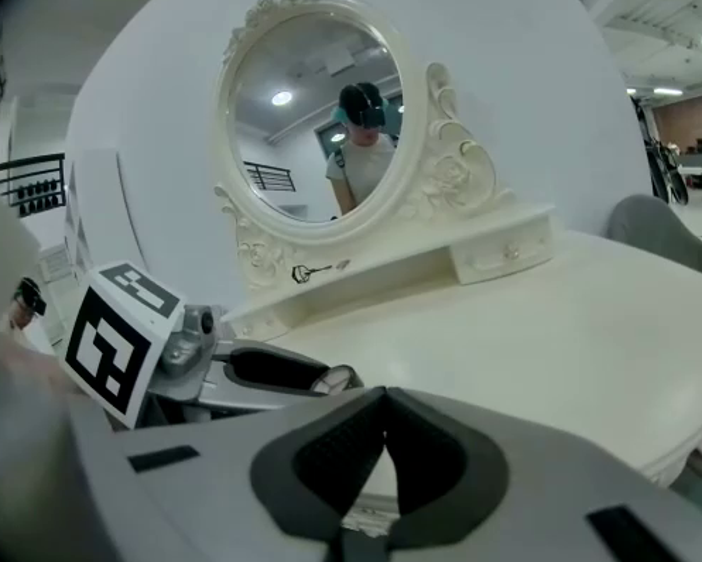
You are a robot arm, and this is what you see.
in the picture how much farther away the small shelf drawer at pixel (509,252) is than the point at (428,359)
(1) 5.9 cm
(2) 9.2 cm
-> (1) 5.9 cm
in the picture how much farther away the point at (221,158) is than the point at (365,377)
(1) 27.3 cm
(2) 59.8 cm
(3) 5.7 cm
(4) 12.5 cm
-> (1) 27.3 cm
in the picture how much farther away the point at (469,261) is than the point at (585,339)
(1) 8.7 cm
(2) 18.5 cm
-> (2) 18.5 cm
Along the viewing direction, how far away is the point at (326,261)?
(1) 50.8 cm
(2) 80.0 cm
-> (1) 50.8 cm
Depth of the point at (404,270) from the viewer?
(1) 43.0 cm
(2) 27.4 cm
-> (1) 43.0 cm
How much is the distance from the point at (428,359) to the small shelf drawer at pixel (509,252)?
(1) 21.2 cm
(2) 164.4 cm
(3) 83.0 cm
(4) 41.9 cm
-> (1) 21.2 cm
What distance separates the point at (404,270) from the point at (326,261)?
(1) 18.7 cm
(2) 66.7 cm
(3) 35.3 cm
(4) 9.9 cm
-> (1) 18.7 cm
